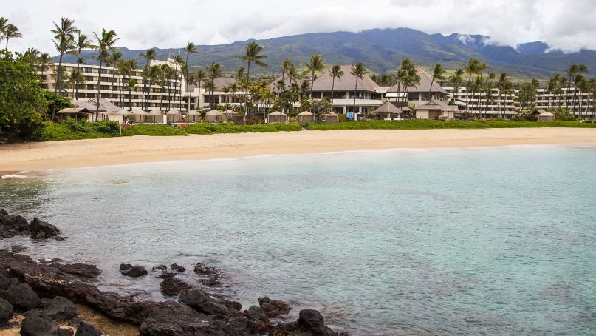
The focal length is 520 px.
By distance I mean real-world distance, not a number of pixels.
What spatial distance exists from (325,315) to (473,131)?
61774 mm

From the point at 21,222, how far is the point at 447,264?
12.6m

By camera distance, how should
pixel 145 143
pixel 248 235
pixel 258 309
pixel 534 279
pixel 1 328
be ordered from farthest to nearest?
pixel 145 143 → pixel 248 235 → pixel 534 279 → pixel 258 309 → pixel 1 328

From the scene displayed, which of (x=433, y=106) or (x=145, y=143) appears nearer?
(x=145, y=143)

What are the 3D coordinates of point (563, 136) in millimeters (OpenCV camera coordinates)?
(32897, -3898, 64426)

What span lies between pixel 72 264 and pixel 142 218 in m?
6.29

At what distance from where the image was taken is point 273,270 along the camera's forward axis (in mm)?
12266

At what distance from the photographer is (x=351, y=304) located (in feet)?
33.4

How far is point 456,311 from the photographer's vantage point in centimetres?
991

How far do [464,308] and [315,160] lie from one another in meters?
30.0

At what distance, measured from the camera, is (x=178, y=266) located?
1219cm

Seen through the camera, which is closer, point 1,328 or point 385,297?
point 1,328

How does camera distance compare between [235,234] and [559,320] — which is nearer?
[559,320]

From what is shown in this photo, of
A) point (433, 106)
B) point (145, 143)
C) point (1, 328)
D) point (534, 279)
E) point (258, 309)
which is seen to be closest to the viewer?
point (1, 328)

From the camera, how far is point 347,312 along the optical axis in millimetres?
9760

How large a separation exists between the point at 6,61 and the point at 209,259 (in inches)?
1320

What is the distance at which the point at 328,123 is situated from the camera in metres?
65.5

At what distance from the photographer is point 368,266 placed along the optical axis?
42.1 feet

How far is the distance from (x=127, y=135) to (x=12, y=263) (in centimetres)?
3967

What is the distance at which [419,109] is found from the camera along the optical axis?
261 feet

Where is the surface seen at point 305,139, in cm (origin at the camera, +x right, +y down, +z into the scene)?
(75, -287, 5253)

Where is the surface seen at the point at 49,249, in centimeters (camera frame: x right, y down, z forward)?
(-638, 209, 1350)

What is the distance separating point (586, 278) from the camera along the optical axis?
39.4ft
